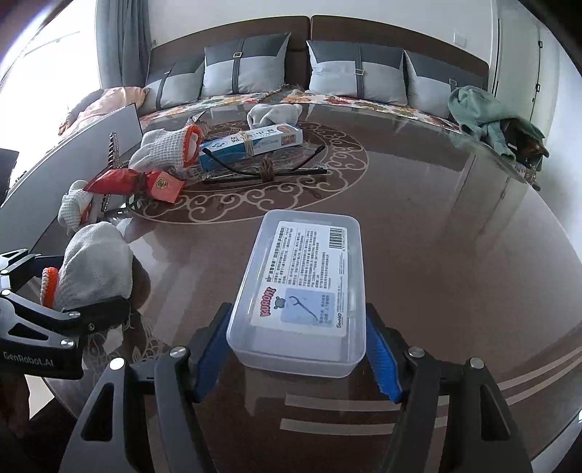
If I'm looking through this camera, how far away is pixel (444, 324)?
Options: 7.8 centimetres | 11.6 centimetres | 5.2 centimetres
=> 11.6 centimetres
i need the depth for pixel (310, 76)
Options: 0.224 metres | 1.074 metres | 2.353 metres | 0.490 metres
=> 1.074 metres
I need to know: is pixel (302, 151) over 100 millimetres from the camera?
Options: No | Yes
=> Yes
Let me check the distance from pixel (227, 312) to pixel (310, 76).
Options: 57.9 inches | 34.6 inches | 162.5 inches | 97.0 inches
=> 57.9 inches
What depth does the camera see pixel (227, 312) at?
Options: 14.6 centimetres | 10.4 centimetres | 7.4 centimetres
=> 10.4 centimetres
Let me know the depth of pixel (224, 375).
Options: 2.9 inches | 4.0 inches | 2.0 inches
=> 4.0 inches
